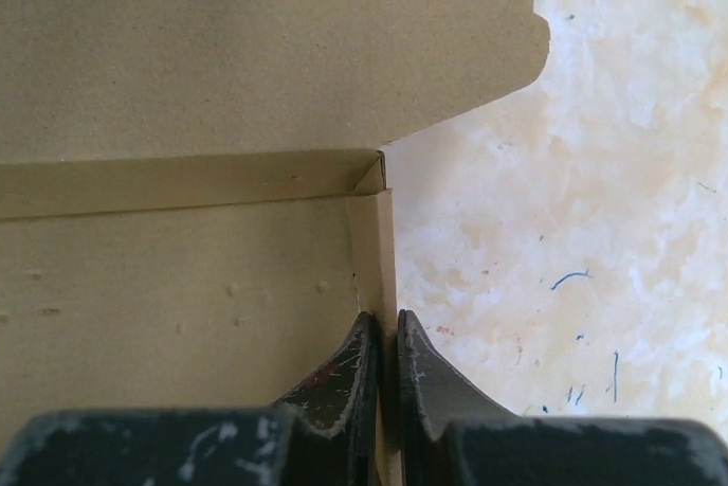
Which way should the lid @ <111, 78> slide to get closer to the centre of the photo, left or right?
Right.
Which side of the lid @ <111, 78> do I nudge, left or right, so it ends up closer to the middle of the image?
Left.
